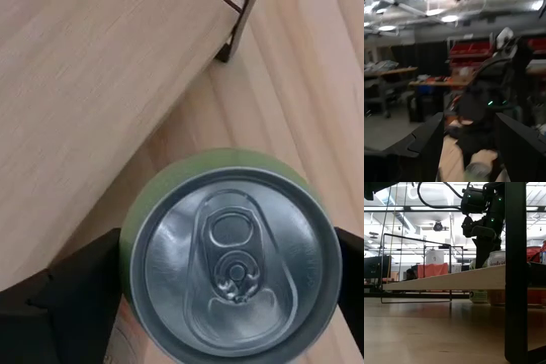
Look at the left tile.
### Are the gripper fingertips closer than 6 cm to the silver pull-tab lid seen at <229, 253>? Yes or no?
Yes

